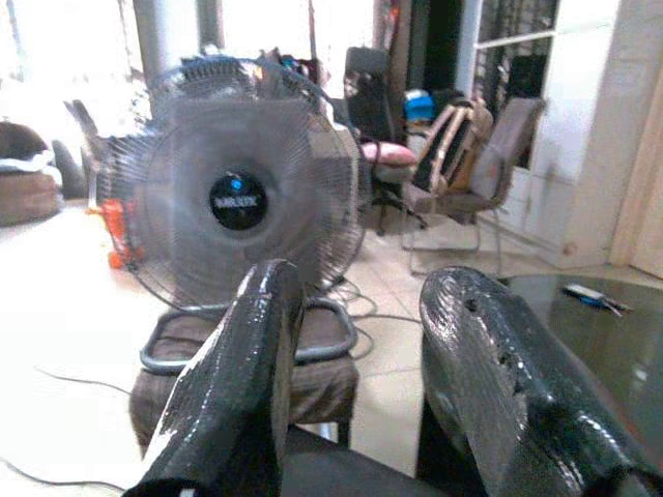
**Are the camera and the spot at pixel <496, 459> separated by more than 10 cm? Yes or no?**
no

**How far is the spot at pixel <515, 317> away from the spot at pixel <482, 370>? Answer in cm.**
The real-world distance between the spot at pixel <515, 317> and the spot at pixel <482, 370> is approximately 1.1 cm.

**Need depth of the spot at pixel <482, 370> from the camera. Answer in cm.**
The camera sees the spot at pixel <482, 370> at a depth of 7.4 cm.

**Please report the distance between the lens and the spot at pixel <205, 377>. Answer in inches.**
In camera coordinates, the spot at pixel <205, 377> has a depth of 2.5 in.

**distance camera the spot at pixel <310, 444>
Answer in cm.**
From the lens, the spot at pixel <310, 444> is about 71.2 cm away.

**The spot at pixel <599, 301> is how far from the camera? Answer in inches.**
Seen from the camera, the spot at pixel <599, 301> lies at a depth of 37.9 in.

